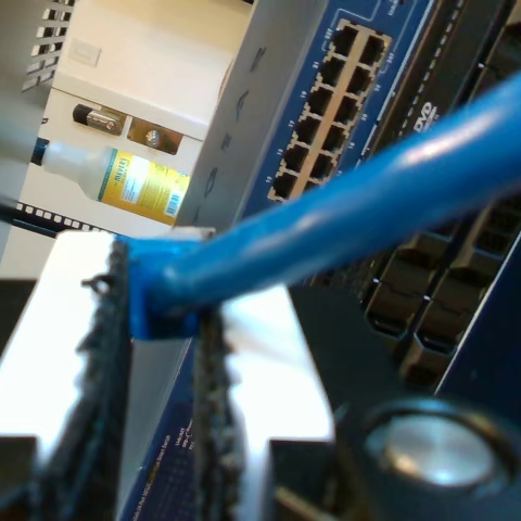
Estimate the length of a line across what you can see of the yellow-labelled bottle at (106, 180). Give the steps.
Physical size ≈ 6.6 cm
Edge pixels: (99, 201), (117, 150)
Apparent size = √((117 − 99)² + (201 − 150)²) = 54 px
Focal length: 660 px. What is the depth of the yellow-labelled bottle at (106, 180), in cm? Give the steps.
Distance = focal length × physical size ÷ apparent size = 660 × 6.6 ÷ 54 = 80.7 cm
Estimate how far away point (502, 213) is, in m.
0.318
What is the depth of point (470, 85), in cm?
30.6
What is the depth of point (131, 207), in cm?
80.9
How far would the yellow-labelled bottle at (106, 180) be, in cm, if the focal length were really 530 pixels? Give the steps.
Distance = focal length × physical size ÷ apparent size = 530 × 6.6 ÷ 54 = 64.8 cm
